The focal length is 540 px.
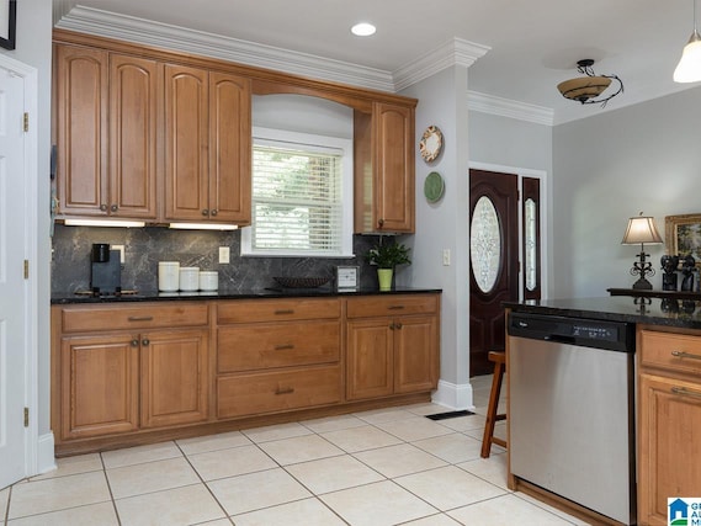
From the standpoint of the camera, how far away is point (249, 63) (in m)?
4.12

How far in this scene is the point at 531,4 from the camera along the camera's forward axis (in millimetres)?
3450

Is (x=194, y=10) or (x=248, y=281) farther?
(x=248, y=281)

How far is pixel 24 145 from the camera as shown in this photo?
273 cm

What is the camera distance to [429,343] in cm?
424

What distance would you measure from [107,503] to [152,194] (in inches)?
73.4

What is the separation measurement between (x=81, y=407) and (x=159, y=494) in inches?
32.1

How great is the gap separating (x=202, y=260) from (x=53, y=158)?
1.28 metres

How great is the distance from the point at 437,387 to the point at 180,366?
202cm

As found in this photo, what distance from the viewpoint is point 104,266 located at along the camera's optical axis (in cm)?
353

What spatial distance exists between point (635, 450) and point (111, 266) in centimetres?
313

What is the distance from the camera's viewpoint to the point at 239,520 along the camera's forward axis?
7.51 ft

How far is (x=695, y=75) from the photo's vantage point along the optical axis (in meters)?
2.60

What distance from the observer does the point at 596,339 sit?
2176 millimetres

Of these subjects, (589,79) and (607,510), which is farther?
(589,79)

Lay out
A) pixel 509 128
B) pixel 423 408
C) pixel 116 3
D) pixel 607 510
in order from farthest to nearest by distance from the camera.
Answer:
pixel 509 128
pixel 423 408
pixel 116 3
pixel 607 510

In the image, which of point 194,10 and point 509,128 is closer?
point 194,10

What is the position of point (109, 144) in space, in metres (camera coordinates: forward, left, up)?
(3.34, 1.50, 0.74)

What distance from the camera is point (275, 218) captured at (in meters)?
4.35

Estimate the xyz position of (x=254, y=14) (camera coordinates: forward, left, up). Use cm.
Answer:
(357, 64, 165)

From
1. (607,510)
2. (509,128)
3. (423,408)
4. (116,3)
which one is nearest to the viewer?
(607,510)

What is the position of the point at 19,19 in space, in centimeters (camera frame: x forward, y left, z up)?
(269, 166, 122)

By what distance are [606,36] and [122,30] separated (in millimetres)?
3438
